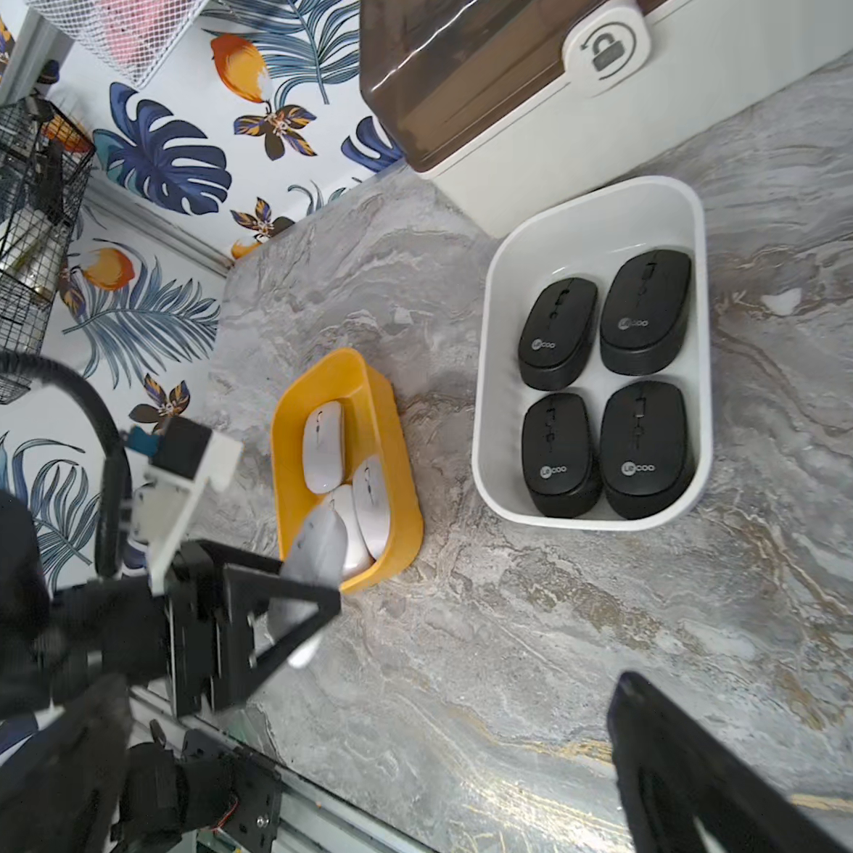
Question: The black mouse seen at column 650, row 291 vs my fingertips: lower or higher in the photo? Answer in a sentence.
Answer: In the photo, the black mouse seen at column 650, row 291 appears higher than the fingertips.

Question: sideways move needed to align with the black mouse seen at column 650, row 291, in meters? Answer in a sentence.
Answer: To line the gripper up with the black mouse seen at column 650, row 291, it needs to move 0.208 m right.

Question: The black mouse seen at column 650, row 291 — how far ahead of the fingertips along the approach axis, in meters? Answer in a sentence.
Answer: For the fingertips to be even with the black mouse seen at column 650, row 291, the arm must advance 0.315 m.

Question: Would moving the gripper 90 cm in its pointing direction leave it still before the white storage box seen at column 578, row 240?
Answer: Nope.

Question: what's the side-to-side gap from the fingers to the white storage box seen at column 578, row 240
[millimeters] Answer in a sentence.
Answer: The side-to-side move that centers the gripper on the white storage box seen at column 578, row 240 is 172 mm right.

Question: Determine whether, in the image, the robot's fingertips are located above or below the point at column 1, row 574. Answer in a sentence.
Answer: In the image, the robot's fingertips are below the point at column 1, row 574.

